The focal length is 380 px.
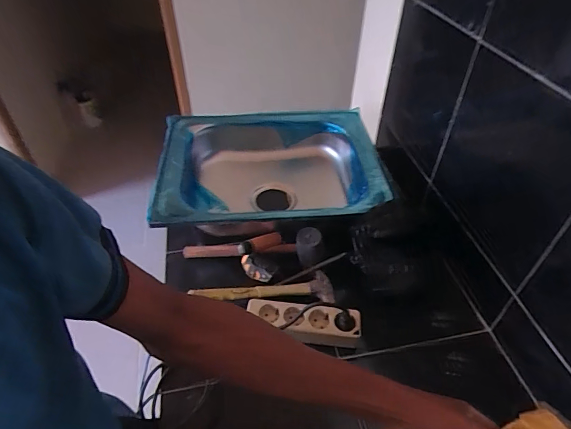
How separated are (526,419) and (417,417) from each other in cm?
12.0

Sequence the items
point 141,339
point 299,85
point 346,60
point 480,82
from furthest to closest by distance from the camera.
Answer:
1. point 299,85
2. point 346,60
3. point 480,82
4. point 141,339

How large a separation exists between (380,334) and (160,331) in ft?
1.60

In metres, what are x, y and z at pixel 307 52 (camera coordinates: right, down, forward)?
(0.055, -0.395, 0.933)

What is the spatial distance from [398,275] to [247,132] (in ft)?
1.93

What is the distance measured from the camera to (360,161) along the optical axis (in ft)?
3.25

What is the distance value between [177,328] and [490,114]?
68.1cm

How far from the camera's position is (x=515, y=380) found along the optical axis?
62.9 cm

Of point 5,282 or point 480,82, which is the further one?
point 480,82

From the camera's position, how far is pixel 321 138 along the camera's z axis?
1068mm

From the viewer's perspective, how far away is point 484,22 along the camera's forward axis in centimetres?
65.0

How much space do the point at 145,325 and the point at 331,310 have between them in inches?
15.92

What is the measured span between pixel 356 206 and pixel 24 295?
2.059ft

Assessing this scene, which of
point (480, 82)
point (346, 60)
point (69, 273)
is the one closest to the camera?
point (69, 273)

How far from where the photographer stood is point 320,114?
1068mm

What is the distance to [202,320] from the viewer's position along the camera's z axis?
392 mm

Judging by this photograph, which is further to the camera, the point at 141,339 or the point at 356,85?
the point at 356,85

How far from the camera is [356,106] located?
1.12 meters

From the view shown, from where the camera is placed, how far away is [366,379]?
413mm

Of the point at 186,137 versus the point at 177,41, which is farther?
the point at 177,41

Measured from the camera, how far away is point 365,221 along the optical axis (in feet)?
2.45

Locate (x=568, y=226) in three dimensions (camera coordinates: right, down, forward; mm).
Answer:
(383, 16, 517)

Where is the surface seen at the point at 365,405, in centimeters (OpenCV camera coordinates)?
(8.5, 20.1, 40.4)
